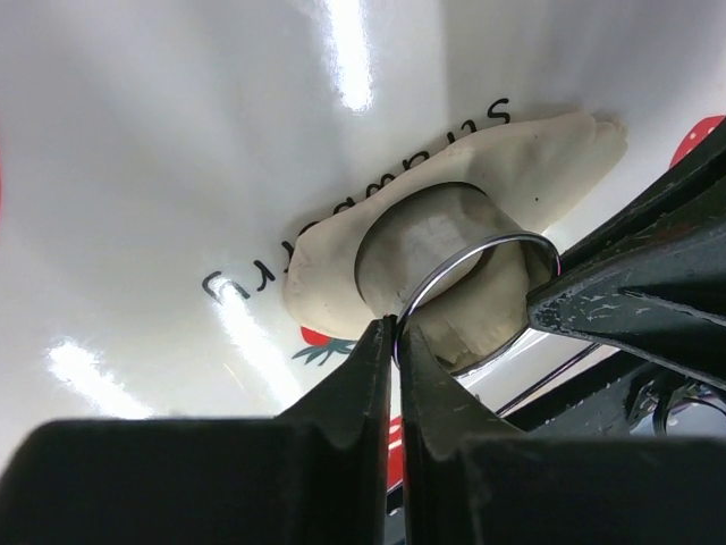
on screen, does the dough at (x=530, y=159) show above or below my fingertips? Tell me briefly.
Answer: In the picture, the dough at (x=530, y=159) is above the fingertips.
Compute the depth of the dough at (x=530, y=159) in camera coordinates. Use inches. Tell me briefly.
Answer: 6.4 in, roughly.
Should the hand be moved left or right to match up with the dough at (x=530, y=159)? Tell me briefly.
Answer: Looks like right.
